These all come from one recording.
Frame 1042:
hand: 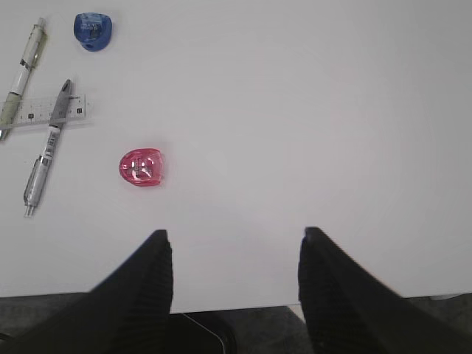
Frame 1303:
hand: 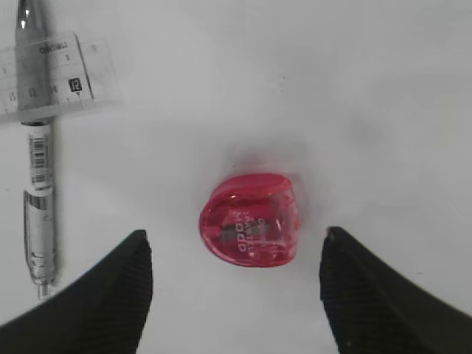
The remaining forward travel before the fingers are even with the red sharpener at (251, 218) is 2.4 centimeters.
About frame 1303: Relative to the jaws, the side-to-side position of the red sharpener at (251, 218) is 0.7 centimeters to the right.
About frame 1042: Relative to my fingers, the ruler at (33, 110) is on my left.
